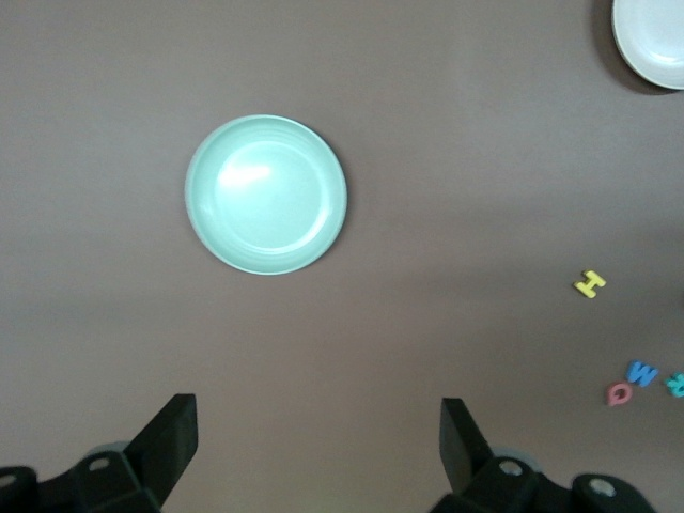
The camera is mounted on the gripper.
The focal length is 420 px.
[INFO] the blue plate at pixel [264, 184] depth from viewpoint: 0.541 m
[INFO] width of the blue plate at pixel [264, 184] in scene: 0.203 m
